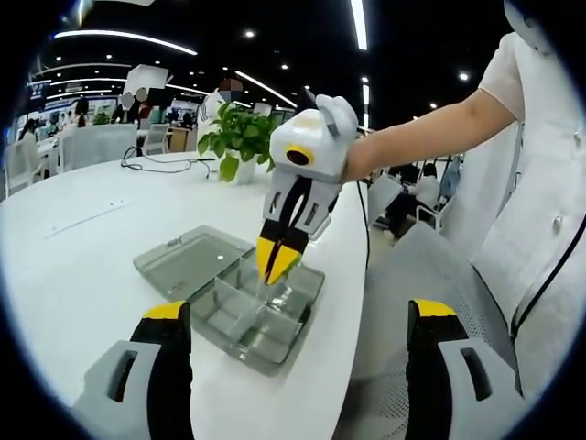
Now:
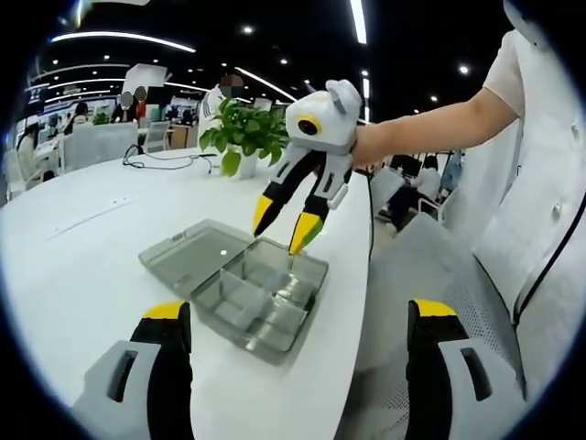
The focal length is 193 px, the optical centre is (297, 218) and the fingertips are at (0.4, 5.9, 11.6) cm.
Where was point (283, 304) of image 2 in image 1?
[278, 315]
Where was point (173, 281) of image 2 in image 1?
[168, 288]
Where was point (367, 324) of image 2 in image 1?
[364, 332]
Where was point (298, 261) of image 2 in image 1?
[293, 271]
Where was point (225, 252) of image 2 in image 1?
[222, 257]
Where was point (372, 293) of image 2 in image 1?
[369, 302]
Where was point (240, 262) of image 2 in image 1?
[235, 270]
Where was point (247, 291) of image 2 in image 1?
[242, 300]
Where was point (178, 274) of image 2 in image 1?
[173, 280]
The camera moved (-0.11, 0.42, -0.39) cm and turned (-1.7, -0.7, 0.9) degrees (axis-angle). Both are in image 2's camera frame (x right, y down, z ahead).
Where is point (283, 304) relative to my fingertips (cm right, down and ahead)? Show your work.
In image 1: (278, 315)
Lens distortion: small
With the camera's turn undone = (278, 315) rotated by (1.7, 0.7, -0.9) degrees = (282, 308)
Parallax in y = 308 - 304 = 4 px, too small to triangulate
Depth by eye: about 18.6 cm
Right of the camera: about -1.4 cm
Down from the camera: about 9.0 cm
Offset = (right, down, depth) - fingertips = (-1.4, 9.0, 18.6) - (0.4, 5.9, 11.6) = (-1.8, 3.1, 7.0) cm
Is that point where the fingertips would close? no
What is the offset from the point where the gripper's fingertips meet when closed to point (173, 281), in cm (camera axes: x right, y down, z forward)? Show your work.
In image 1: (168, 288)
Lens distortion: too large to triangulate
Depth by eye: about 18.8 cm
Right of the camera: about -14.9 cm
Down from the camera: about 7.6 cm
Offset = (right, down, depth) - fingertips = (-14.9, 7.6, 18.8) - (0.4, 5.9, 11.6) = (-15.3, 1.7, 7.2) cm
Is that point where the fingertips would close? no
